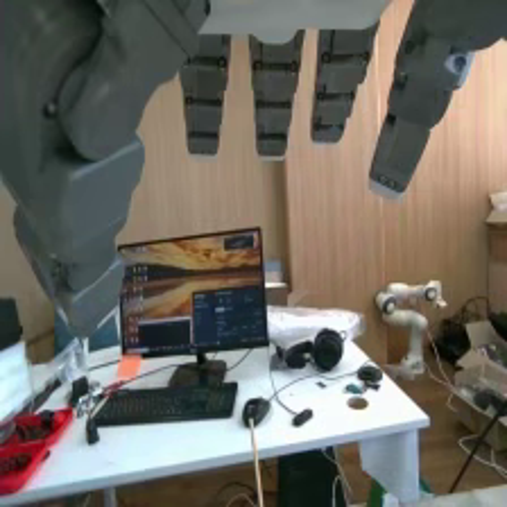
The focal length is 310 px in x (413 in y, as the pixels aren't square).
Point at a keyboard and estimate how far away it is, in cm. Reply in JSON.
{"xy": [125, 408], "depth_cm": 98.3}
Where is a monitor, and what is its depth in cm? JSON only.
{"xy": [198, 297], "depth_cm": 113.5}
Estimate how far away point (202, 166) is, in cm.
287.7
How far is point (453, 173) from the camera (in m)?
2.944
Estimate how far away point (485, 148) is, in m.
2.945
